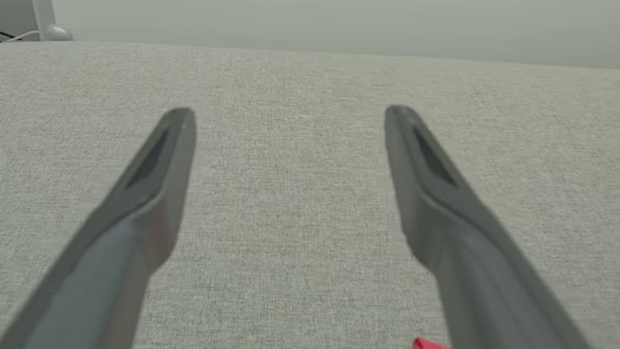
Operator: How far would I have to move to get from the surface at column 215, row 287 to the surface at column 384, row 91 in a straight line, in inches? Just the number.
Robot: 9.1
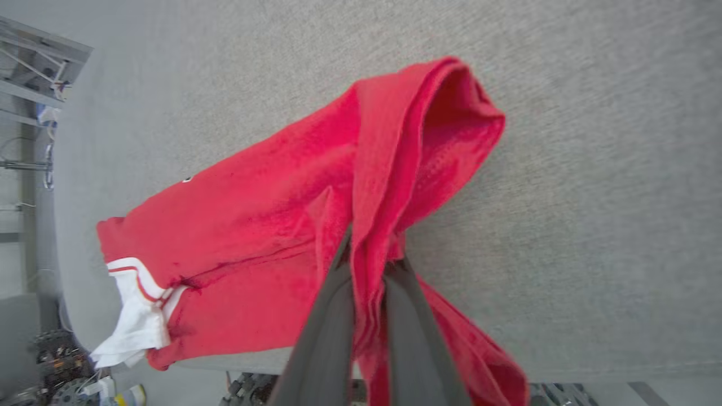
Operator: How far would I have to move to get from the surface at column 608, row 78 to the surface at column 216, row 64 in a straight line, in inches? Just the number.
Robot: 10.4
